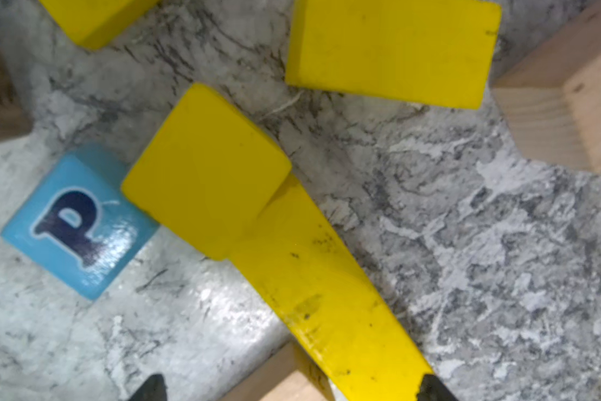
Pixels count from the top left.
Which side of the long yellow wooden bar, left or right in the camera view, faces away from the short yellow block at (204, 169)?
Right
Within the frame, could more equal-width items be lined up side by side to the right of the short yellow block at (204, 169) than to its left?
Yes
If a tool must reach the blue letter tile at (81, 221) from the side not facing the long yellow wooden bar, is that left or right, from the camera's view?
Left
Suppose a camera move to centre the blue letter tile at (81, 221) is too small. Which side of centre will the blue letter tile at (81, 221) still be on, left or right?
Left
